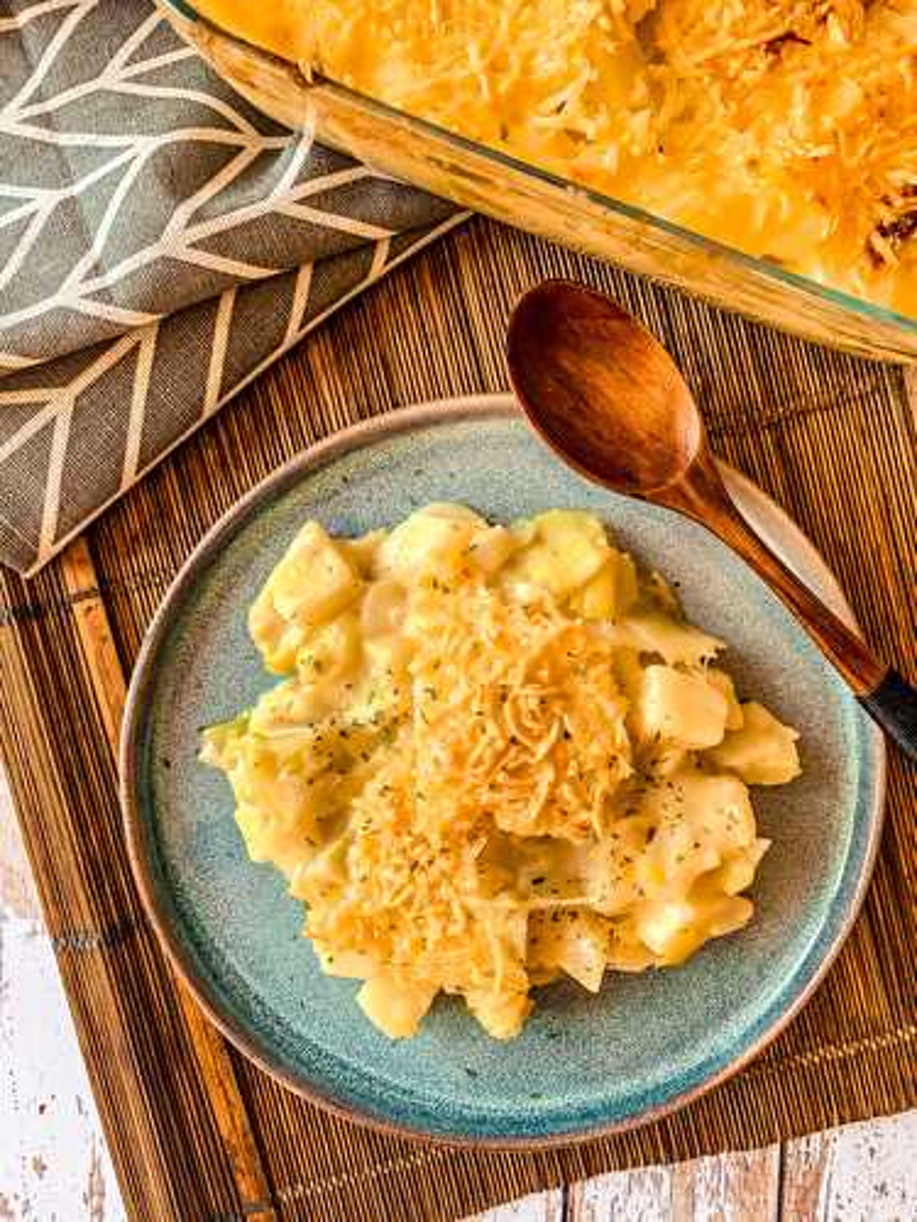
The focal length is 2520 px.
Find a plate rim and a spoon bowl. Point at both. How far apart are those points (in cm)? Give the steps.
Plate rim: pixel (140, 832), depth ~ 71.5 cm
Spoon bowl: pixel (600, 389), depth ~ 67.9 cm
Gap across the image ~ 17.7 cm
Depth gap = 71.5 - 67.9 = 3.6 cm
Total distance = sqrt(gap across the image**2 + depth gap**2) = sqrt(17.7**2 + 3.6**2) = 18.1 cm
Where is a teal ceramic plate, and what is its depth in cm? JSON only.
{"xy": [570, 1027], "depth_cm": 71.2}
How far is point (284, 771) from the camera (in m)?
0.687
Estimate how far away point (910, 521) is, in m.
0.706
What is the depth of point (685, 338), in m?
0.709
